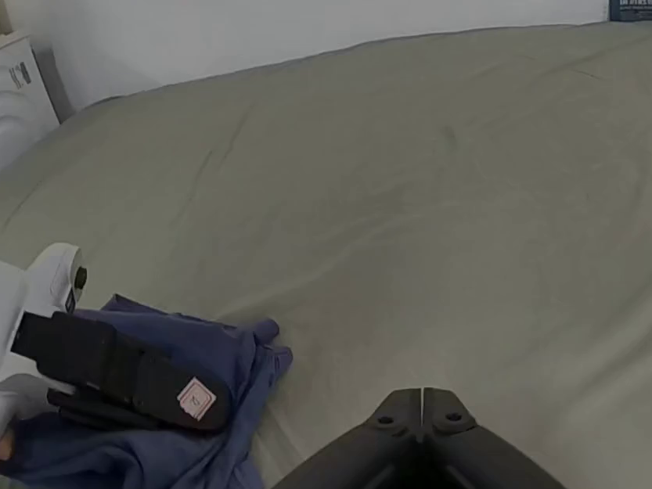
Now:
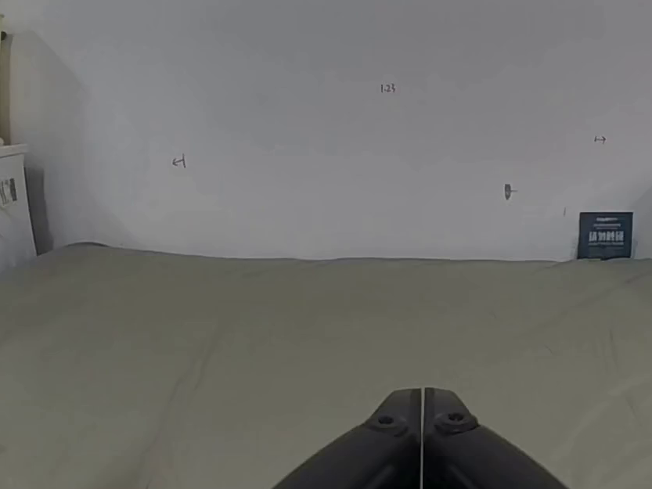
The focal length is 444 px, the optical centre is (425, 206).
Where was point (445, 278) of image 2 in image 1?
[473, 41]
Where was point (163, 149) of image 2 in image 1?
out of view
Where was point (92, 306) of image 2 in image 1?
[117, 135]
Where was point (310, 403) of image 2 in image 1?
[343, 141]
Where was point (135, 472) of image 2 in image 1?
[162, 239]
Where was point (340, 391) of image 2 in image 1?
[374, 128]
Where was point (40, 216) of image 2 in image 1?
[56, 88]
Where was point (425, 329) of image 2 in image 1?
[457, 74]
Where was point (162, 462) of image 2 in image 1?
[191, 222]
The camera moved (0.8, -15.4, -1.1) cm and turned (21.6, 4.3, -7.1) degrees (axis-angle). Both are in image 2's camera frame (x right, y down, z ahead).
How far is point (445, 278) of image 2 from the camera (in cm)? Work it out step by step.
Match in image 1: (473, 41)
Lens distortion: too large to triangulate
Depth ≈ 104.4 cm
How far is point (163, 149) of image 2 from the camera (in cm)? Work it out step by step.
Match in image 1: out of view, so can't triangulate
Depth ≈ 120.9 cm
